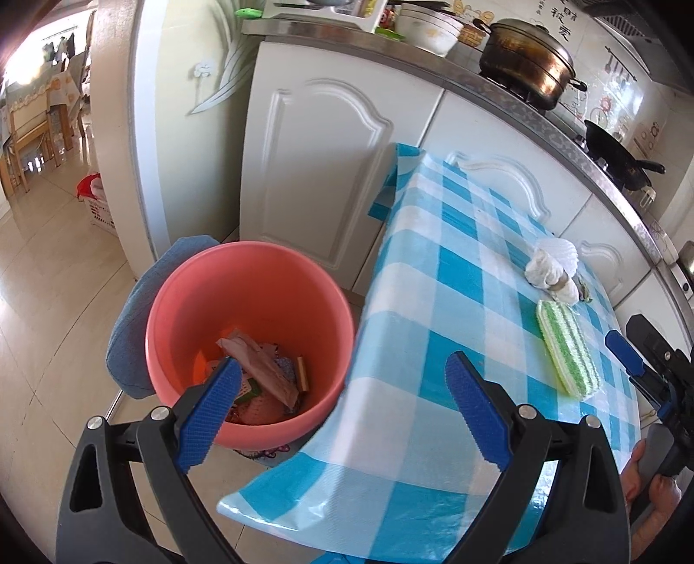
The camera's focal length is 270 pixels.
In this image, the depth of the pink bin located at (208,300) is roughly 32 cm.
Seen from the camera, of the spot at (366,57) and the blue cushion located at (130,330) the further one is the spot at (366,57).
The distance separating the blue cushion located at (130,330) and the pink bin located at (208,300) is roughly 12 cm.
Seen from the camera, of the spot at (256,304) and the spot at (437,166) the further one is the spot at (437,166).
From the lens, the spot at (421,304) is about 20 cm away.
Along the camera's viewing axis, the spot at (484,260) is 28 cm out.
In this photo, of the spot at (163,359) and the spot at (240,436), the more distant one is the spot at (163,359).
